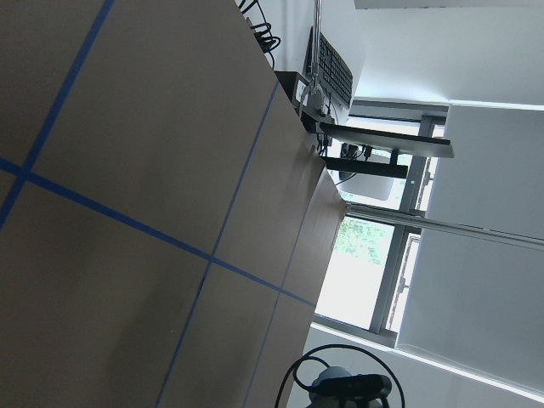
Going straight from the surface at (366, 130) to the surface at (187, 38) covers 23 inches.
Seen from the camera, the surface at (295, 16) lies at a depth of 41 inches.
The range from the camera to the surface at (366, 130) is 40 inches.
